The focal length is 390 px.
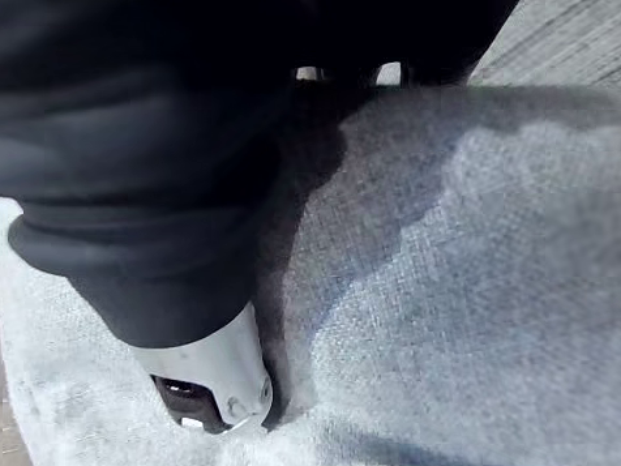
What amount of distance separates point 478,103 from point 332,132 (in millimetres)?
21

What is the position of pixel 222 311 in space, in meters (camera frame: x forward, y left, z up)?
(0.057, 0.013, -0.012)

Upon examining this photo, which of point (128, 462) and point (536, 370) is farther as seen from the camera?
point (128, 462)

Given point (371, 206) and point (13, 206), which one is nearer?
point (371, 206)

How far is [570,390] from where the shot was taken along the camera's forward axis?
0.176 ft

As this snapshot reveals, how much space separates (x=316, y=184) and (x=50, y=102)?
0.122ft

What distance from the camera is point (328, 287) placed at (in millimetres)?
65

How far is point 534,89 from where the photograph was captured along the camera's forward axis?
6.7cm

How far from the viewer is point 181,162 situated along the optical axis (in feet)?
0.140

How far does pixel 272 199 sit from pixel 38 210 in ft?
0.109

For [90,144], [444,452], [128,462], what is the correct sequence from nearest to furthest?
[90,144] < [444,452] < [128,462]

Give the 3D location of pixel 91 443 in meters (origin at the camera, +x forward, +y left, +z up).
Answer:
(0.095, 0.057, -0.055)

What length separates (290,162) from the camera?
6.5 cm

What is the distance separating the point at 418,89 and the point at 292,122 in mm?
19

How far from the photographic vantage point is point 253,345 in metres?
0.065

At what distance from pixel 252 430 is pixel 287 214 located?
0.052 m

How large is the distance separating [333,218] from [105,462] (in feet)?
0.290

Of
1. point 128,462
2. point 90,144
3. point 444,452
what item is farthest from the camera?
point 128,462

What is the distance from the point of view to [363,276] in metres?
0.062

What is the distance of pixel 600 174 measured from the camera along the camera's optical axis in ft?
0.177

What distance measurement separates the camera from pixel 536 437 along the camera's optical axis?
5.5 centimetres

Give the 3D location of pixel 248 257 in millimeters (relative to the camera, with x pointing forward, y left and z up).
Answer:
(58, 9, -4)

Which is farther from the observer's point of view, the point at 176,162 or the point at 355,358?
the point at 355,358
